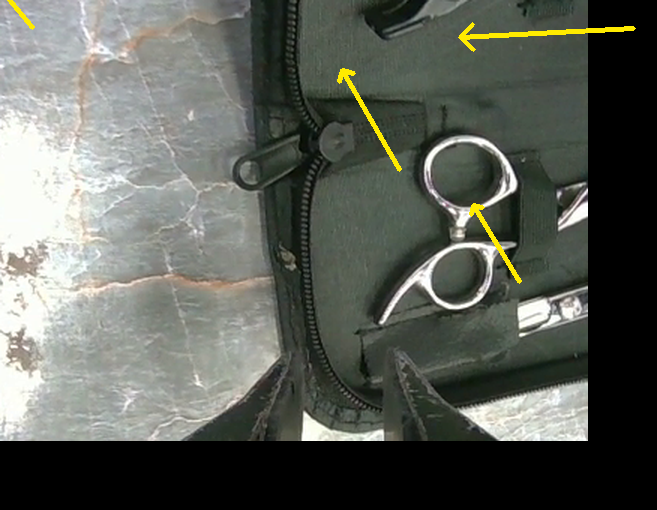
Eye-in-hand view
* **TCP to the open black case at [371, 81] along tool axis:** 7.7 cm.
